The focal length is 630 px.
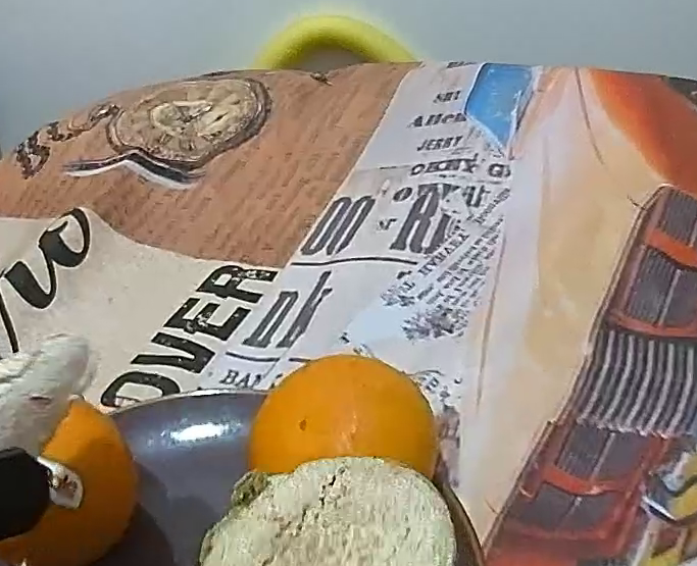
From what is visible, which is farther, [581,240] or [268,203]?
[268,203]

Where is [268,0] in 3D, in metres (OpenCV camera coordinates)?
(-0.147, -0.572, 1.165)

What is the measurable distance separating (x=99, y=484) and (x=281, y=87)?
1.352 ft

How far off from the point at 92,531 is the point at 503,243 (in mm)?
237

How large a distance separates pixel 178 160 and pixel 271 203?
94mm

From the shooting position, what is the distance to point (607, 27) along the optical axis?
1.064 meters

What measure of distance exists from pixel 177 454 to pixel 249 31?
114.2 centimetres

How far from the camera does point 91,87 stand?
132.0 cm

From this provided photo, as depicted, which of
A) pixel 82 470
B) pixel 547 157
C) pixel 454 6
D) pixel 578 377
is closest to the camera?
pixel 82 470

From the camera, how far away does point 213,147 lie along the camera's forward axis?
0.465 meters

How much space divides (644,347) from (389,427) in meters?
0.138

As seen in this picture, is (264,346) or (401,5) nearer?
(264,346)

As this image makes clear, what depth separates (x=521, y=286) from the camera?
293mm

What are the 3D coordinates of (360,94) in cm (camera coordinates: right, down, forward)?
(1.1, -15.5, 49.9)

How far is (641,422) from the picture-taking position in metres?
0.229

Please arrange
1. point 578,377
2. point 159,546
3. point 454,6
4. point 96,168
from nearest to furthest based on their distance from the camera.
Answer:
point 159,546 < point 578,377 < point 96,168 < point 454,6

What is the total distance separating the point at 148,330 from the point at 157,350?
0.022 meters

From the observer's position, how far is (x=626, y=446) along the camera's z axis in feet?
0.729

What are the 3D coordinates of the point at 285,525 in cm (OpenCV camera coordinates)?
(-0.8, 3.2, 8.0)

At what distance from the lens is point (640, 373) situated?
0.248 meters

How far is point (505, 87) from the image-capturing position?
0.446 metres

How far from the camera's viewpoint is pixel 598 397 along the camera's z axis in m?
0.242
